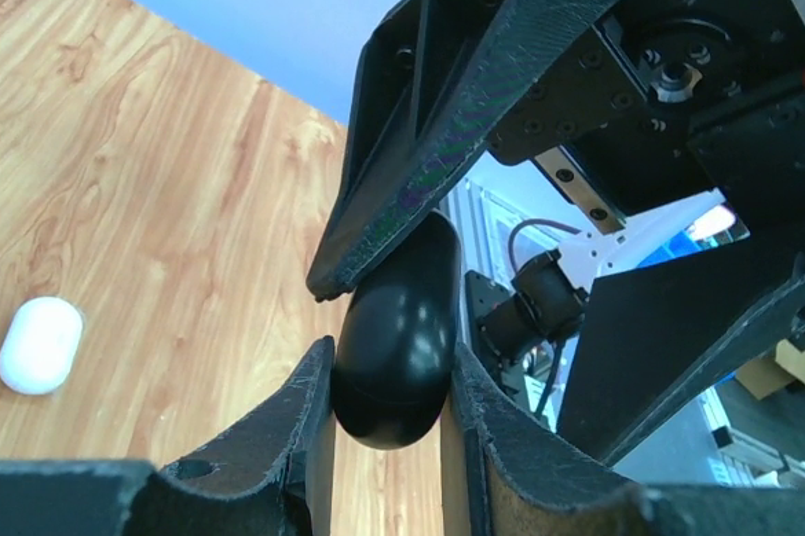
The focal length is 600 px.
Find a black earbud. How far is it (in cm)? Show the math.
Location: (396, 342)
Edges: (344, 320), (455, 337)
Size in pixels = √((455 − 344)² + (337 − 320)²) = 112 px
Physical size ≈ 2.3 cm
Depth = focal length × physical size ÷ size in pixels = 600 × 2.3 ÷ 112 = 12.3 cm
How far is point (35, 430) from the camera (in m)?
0.357
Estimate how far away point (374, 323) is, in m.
0.116
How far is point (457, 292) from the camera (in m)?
0.133
